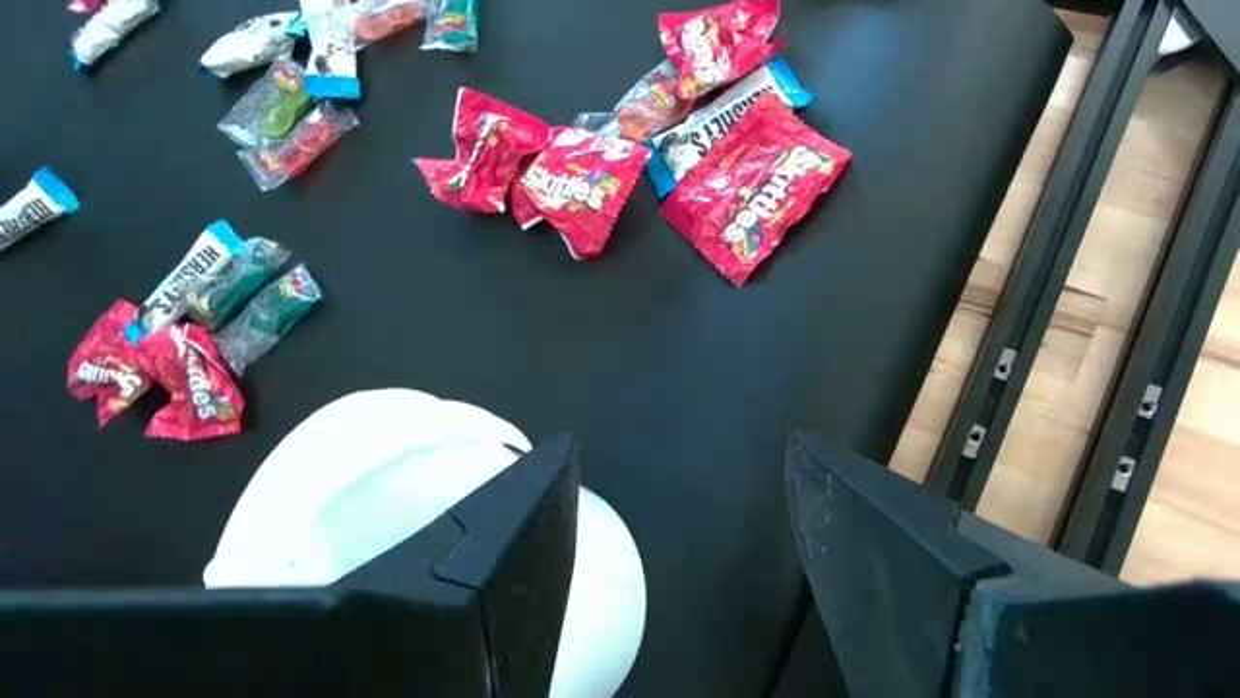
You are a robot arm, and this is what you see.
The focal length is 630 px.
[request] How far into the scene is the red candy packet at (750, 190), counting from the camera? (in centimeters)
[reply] 31.3 centimeters
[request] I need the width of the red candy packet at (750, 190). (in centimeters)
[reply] 8.0 centimeters
